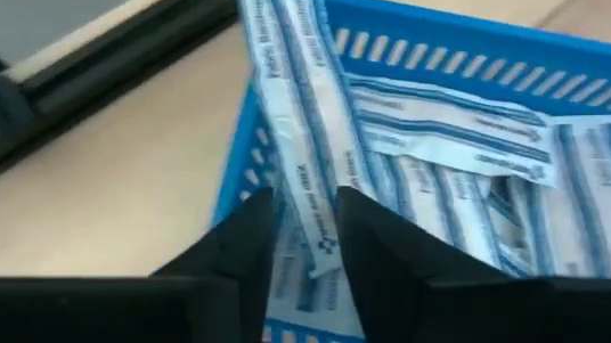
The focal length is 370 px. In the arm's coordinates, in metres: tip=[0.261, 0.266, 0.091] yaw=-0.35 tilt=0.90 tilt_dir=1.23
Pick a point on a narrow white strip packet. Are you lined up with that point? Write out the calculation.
Narrow white strip packet: at (478, 136)
Where the gripper would land if lowered vertically: (306, 215)
Gap right in the picture ~ 0.067 m
Gap up in the picture ~ 0.033 m
Picture right, in the arm's axes = (cos(yaw), sin(yaw)) = (cos(-0.35), sin(-0.35)) = (0.939, -0.343)
Picture up, in the arm's axes = (-sin(yaw), cos(yaw)) = (0.343, 0.939)
Move = gap right * picture right + gap up * picture up = 0.067 * (0.939, -0.343) + 0.033 * (0.343, 0.939) = (0.074, 0.008) m
Goal = tip + move = (0.261, 0.266) + (0.074, 0.008) = (0.335, 0.274) m
Distance to move = sqrt(0.074**2 + 0.008**2) = 0.074 m
Lined up (within 0.02 m)? 0.074 >= 0.02, so no
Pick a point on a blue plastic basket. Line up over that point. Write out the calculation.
Blue plastic basket: at (447, 47)
Where the gripper would land if lowered vertically: (306, 215)
Gap right in the picture ~ 0.049 m
Gap up in the picture ~ 0.051 m
Picture right, in the arm's axes = (cos(yaw), sin(yaw)) = (cos(-0.35), sin(-0.35)) = (0.939, -0.343)
Picture up, in the arm's axes = (-sin(yaw), cos(yaw)) = (0.343, 0.939)
Move = gap right * picture right + gap up * picture up = 0.049 * (0.939, -0.343) + 0.051 * (0.343, 0.939) = (0.064, 0.031) m
Goal = tip + move = (0.261, 0.266) + (0.064, 0.031) = (0.325, 0.297) m
Distance to move = sqrt(0.064**2 + 0.031**2) = 0.071 m
Lined up before moving (within 0.02 m)? 0.071 >= 0.02, so no
